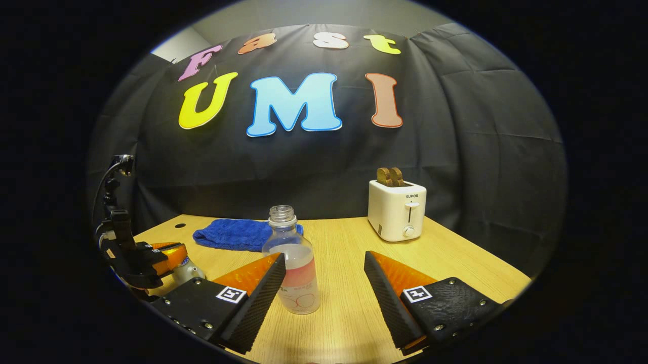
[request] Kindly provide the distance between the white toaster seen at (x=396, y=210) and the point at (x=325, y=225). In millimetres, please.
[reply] Roughly 273 mm
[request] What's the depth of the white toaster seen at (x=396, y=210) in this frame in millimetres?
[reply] Roughly 363 mm
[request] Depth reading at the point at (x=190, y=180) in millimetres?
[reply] Roughly 561 mm
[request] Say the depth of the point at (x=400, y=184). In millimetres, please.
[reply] Roughly 421 mm
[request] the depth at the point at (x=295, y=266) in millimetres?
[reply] Roughly 146 mm
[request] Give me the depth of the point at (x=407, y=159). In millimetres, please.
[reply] Roughly 583 mm
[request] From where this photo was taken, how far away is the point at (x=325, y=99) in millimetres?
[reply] Roughly 538 mm
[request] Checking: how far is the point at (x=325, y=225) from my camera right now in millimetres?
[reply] Roughly 553 mm
